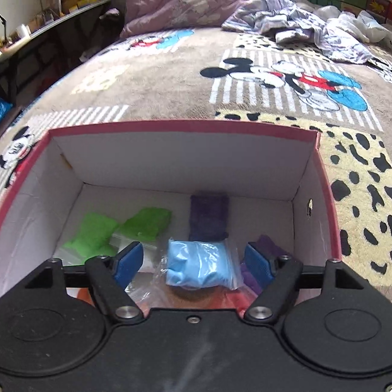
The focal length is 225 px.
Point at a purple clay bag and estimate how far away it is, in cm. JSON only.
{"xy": [208, 217], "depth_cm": 22.9}
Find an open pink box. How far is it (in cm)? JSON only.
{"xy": [181, 127], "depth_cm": 18.0}
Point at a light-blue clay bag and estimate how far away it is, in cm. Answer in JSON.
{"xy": [199, 264], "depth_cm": 16.0}
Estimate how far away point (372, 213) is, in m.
0.213
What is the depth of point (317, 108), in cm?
33.3
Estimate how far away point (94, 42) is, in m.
1.267
